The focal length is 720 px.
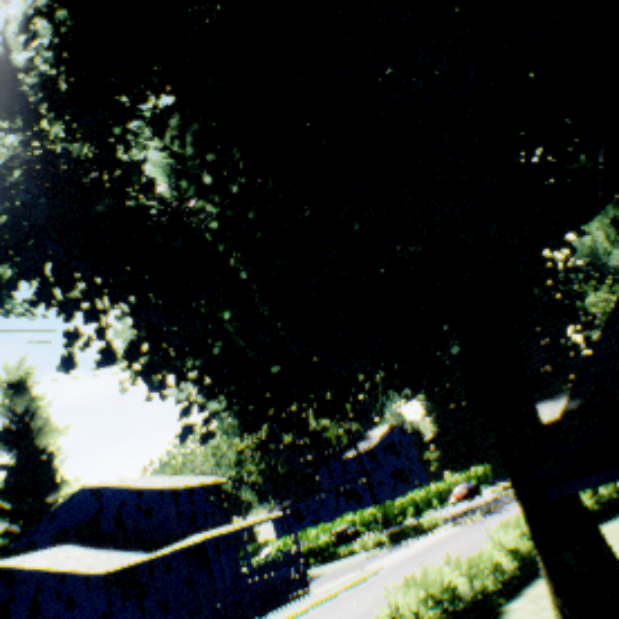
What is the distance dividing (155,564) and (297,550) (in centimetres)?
1298

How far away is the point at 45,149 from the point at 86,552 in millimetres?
35908

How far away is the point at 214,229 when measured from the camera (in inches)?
486

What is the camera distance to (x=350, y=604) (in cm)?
3334

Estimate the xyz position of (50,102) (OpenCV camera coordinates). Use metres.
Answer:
(-4.82, -3.87, 12.60)

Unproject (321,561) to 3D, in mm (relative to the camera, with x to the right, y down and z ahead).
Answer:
(752, 19026, 62239)

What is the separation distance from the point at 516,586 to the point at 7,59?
68.7 feet

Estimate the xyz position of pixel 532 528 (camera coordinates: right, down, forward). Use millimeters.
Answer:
(4870, 4563, 17415)

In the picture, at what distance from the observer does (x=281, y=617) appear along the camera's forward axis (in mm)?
36243

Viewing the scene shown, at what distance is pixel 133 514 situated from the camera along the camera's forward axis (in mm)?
51271

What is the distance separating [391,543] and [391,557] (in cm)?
1147

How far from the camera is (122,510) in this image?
2029 inches

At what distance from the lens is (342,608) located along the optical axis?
33.0m

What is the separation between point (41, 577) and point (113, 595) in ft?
13.5

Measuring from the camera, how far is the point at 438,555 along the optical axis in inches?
1567

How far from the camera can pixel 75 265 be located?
9147 millimetres

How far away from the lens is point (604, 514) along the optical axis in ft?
108

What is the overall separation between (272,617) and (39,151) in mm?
28039
